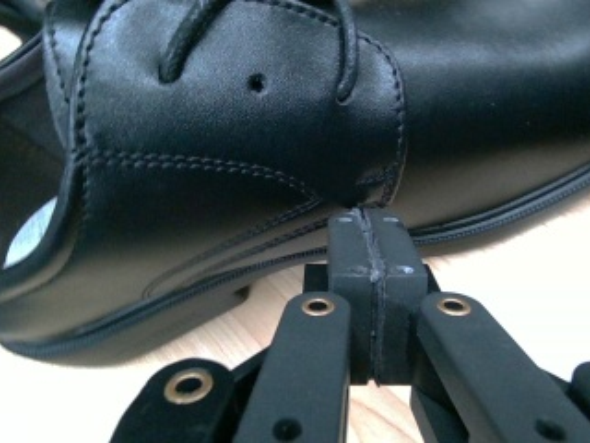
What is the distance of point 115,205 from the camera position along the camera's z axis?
86mm

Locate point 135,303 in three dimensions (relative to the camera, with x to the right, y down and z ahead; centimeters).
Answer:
(-4.6, 2.4, 12.0)

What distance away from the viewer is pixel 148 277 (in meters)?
0.103

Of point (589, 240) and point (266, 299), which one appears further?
point (266, 299)

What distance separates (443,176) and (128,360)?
0.145 metres

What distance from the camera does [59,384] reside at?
7.08 inches

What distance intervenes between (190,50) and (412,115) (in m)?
0.050

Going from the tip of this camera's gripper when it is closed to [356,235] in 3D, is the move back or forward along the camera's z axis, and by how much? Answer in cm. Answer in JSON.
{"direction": "back", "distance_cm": 2.0}

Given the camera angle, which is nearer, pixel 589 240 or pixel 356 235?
pixel 356 235

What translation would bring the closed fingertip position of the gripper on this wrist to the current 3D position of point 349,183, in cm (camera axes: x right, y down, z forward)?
(-0.5, -1.6, -1.2)

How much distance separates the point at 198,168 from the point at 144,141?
0.012m

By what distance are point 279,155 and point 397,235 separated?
32mm

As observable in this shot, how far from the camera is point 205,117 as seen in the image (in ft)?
0.277

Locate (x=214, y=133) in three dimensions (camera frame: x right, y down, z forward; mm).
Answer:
(-17, -18, 86)

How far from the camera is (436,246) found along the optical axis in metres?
0.137

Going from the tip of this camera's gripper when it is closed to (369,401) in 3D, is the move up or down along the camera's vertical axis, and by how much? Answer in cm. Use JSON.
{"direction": "down", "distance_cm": 5.5}

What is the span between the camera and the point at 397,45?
0.299ft

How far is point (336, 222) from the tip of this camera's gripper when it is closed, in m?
0.016

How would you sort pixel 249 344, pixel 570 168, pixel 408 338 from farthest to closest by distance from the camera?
pixel 249 344
pixel 570 168
pixel 408 338

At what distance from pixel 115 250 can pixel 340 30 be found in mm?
69

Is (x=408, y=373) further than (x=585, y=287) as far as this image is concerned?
No

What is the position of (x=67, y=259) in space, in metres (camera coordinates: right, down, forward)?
(-0.048, 0.008, 0.090)

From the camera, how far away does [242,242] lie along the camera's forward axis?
4.09 inches

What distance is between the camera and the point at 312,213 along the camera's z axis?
0.339 feet

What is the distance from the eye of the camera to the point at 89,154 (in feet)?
0.267

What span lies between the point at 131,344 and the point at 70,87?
3.96 inches

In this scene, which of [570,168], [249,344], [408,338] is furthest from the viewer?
[249,344]
